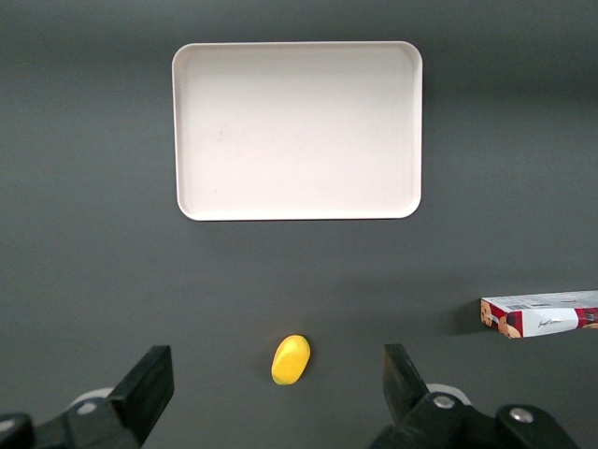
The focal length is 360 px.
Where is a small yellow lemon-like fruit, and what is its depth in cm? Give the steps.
Position in the image: (291, 361)
Edges: (278, 383), (302, 336)
Apparent size = √((302 − 278)² + (383 − 336)²) = 53 px
Real size ≈ 7.7 cm
Depth = focal length × real size / apparent size = 360 × 7.7 / 53 = 52.3 cm
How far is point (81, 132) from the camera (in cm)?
55.1
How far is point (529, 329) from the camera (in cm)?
50.1
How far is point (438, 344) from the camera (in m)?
0.58
